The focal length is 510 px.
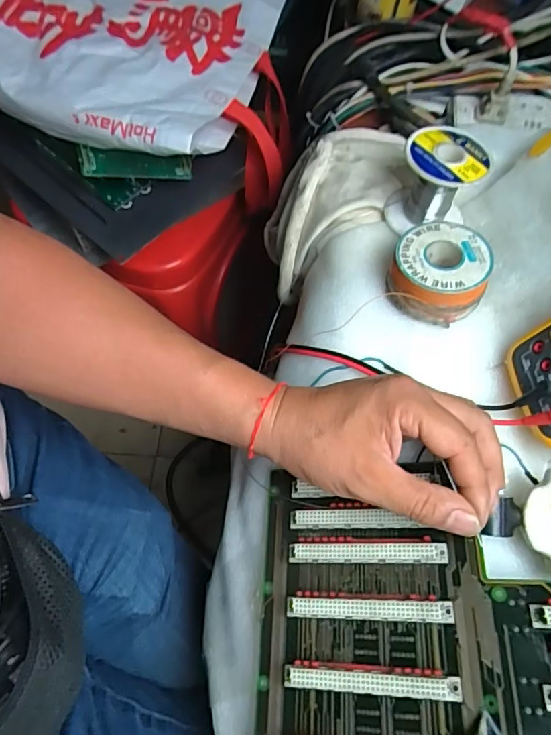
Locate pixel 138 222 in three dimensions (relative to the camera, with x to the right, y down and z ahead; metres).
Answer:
(-0.160, -0.169, 0.593)

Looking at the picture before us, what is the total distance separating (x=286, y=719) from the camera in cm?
28.1

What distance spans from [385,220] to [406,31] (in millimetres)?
216

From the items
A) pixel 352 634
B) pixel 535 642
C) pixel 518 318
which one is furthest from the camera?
pixel 518 318

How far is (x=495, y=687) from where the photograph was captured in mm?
256

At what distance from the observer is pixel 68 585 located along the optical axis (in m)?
0.342

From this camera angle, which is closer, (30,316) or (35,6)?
(30,316)

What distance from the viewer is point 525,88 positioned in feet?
1.572

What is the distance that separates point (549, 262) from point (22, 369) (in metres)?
0.364

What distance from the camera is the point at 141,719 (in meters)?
0.364

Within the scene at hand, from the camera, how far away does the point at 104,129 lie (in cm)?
49.2

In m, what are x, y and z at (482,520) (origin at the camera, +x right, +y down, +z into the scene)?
(0.110, 0.081, 0.269)

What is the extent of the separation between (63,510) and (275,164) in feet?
1.457

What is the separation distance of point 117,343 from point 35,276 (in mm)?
59

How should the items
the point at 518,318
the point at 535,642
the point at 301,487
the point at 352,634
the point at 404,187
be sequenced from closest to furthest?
1. the point at 535,642
2. the point at 352,634
3. the point at 301,487
4. the point at 518,318
5. the point at 404,187

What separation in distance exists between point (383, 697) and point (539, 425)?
18.2 cm

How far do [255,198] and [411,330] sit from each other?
37.4 cm

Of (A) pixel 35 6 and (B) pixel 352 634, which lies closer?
(B) pixel 352 634

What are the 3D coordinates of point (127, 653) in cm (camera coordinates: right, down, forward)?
(-12.0, 23.1, 41.1)

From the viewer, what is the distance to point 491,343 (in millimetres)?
374

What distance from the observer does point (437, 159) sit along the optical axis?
37.8 centimetres

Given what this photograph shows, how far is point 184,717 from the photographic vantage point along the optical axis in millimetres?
375
